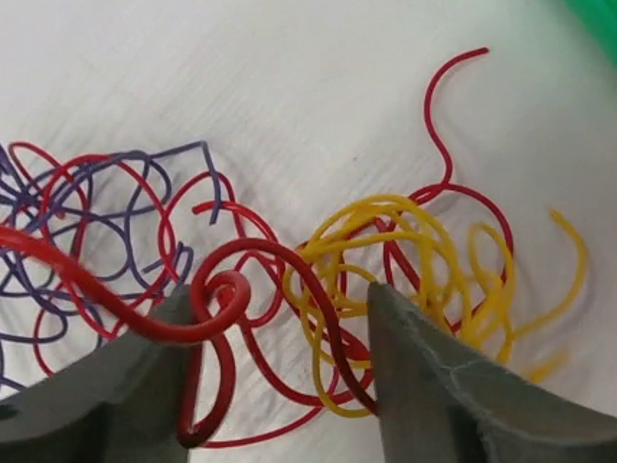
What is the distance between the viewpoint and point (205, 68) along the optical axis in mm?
225

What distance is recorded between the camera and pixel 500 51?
190 millimetres

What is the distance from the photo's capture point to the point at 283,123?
8.27 inches

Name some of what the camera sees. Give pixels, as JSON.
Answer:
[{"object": "purple strands", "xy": [43, 222]}, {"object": "yellow strands", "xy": [418, 258]}]

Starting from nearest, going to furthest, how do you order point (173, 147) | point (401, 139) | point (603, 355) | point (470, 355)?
point (470, 355)
point (603, 355)
point (401, 139)
point (173, 147)

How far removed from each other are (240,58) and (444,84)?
0.242ft

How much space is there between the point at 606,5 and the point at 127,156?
15.8 centimetres

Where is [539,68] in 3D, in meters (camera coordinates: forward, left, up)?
(0.185, -0.068, 0.048)

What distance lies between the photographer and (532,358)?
0.564 feet

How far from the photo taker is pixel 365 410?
181 millimetres

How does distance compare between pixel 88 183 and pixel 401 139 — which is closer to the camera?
pixel 401 139

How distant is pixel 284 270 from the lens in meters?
0.193

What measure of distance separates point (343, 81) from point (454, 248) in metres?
0.067

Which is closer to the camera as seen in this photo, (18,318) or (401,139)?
(401,139)

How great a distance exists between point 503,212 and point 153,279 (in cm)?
11.7

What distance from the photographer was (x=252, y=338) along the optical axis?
19.7cm

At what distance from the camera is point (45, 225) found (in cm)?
22.9

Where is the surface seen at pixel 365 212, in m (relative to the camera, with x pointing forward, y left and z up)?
(0.189, -0.017, 0.006)
